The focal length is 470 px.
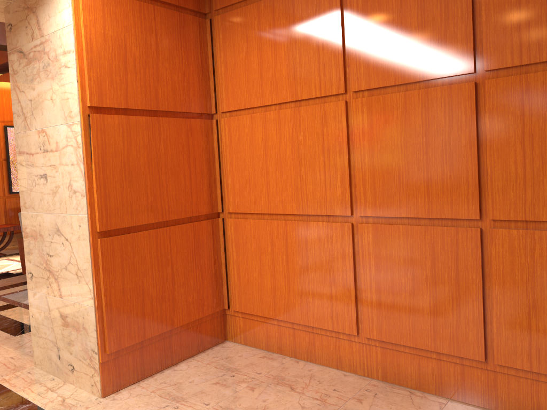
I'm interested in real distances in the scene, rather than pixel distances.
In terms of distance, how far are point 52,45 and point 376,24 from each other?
82.8 inches

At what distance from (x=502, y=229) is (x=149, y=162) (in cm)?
229

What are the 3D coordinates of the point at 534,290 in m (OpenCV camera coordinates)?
(1.35, 0.54, 2.45)

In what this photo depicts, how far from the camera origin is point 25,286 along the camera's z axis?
6.37 metres

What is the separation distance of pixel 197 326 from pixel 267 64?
6.83 feet

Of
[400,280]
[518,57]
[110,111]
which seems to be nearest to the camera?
[518,57]

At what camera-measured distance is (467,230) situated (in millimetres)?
2644

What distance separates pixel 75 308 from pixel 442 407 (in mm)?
2402

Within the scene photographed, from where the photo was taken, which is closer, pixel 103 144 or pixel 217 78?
pixel 103 144

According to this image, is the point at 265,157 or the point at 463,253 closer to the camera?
the point at 463,253

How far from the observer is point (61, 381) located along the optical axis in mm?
3359

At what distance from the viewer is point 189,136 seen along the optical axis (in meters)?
3.64

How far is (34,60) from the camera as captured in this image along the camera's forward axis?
3.29 m

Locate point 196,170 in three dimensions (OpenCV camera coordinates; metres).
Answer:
(-0.60, -0.12, 3.68)

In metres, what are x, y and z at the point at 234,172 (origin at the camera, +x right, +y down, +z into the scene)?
(-0.30, -0.11, 3.72)

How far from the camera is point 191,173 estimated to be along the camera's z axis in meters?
3.64

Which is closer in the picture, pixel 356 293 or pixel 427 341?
pixel 427 341

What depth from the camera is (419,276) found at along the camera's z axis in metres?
2.84

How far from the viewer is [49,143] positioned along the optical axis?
3.24 metres

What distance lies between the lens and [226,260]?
3.90m

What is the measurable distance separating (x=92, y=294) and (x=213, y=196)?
1.20 meters

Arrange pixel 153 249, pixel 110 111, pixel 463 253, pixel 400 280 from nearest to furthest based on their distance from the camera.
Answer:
1. pixel 463 253
2. pixel 400 280
3. pixel 110 111
4. pixel 153 249

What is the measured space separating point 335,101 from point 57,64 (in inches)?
72.2
